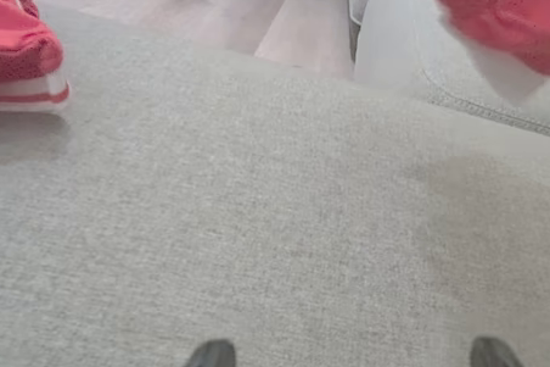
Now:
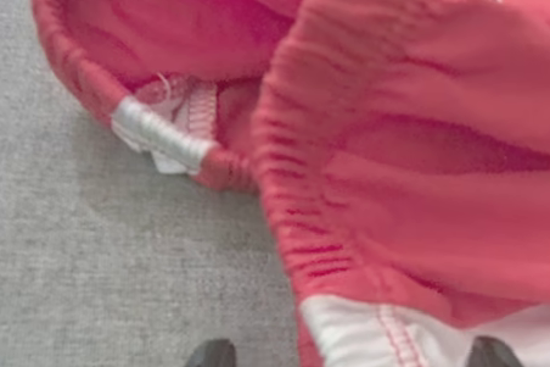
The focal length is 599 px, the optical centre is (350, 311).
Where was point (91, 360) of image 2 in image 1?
[372, 321]
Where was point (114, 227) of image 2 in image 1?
[379, 264]
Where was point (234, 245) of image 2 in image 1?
[440, 284]
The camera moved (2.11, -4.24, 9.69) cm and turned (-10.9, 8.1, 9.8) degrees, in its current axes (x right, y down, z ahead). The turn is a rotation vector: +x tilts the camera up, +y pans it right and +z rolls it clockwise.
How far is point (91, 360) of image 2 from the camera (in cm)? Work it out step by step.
Match in image 1: (372, 321)
Lens distortion: small
Corrected for the turn = (372, 321) rotated by (10.9, -8.1, -9.8) degrees = (278, 209)
Disparity in x = 278 - 91 = 187 px
Pixels from centre = 278 - 350 = -72 px
Depth = (focal length * move right - pixels from centre * move ahead) / disparity = (599 * 2.11 - (-72) * 9.69) / 187 = (1263.89 - (-697.68)) / 187 = 1961.57 / 187 = 10.5 cm
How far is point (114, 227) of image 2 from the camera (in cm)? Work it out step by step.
Match in image 1: (379, 264)
Lens distortion: small
Corrected for the turn = (379, 264) rotated by (10.9, -8.1, -9.8) degrees = (275, 149)
Disparity in x = 275 - 114 = 161 px
Pixels from centre = 275 - 350 = -75 px
Depth = (focal length * move right - pixels from centre * move ahead) / disparity = (599 * 2.11 - (-75) * 9.69) / 161 = (1263.89 - (-726.75)) / 161 = 1990.64 / 161 = 12.4 cm
